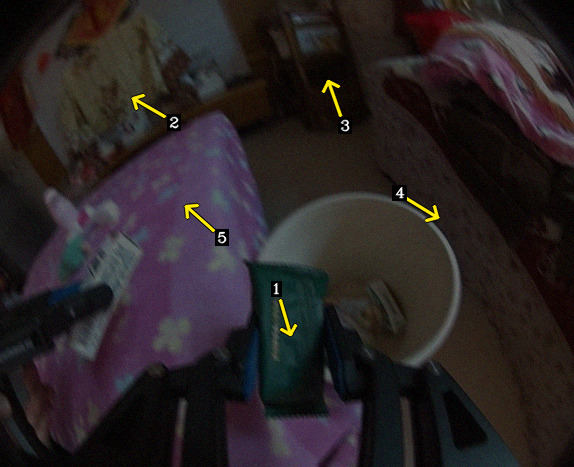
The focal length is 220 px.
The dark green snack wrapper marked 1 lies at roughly 98 mm from the camera.
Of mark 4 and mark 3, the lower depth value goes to mark 4.
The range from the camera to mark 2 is 952 mm.
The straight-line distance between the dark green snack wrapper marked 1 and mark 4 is 665 mm.
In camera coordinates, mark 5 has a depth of 278 mm.
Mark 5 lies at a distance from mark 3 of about 1410 mm.
